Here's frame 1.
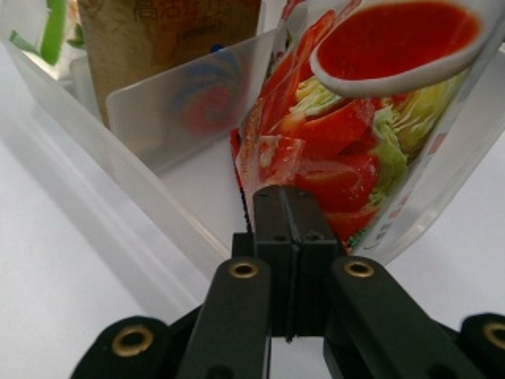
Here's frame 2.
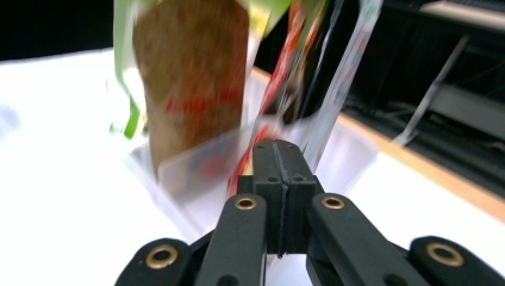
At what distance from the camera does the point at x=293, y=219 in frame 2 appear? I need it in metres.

Somewhere near 0.08 m.

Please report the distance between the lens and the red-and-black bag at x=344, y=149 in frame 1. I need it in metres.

The red-and-black bag at x=344, y=149 in frame 1 sits about 0.11 m away.

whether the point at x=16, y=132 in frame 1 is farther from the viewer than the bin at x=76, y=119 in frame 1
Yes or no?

Yes

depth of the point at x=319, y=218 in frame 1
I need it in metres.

I'd estimate 0.09 m.

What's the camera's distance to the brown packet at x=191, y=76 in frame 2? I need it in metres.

Depth: 0.19 m.

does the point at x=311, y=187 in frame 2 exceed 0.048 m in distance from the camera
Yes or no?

Yes

